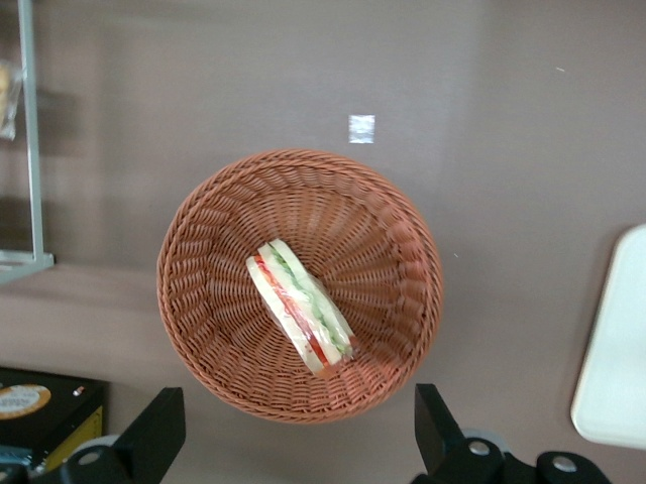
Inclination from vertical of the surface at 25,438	0°
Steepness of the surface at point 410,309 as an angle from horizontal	61°
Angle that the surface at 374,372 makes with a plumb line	33°
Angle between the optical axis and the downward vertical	9°
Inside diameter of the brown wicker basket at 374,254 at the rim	27 centimeters
